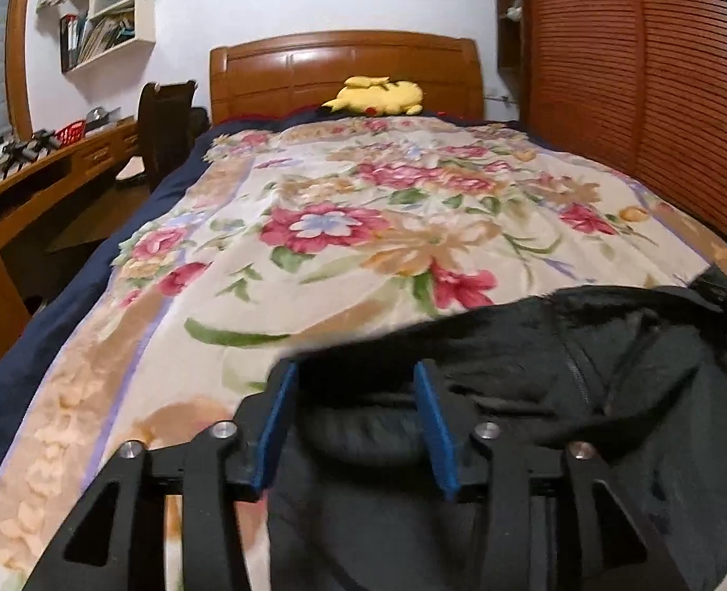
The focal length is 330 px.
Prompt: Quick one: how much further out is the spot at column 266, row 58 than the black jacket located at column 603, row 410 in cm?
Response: 103.6

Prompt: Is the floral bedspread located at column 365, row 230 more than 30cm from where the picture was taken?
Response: Yes

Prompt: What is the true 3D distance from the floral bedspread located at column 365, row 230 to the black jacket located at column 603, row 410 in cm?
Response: 39.1

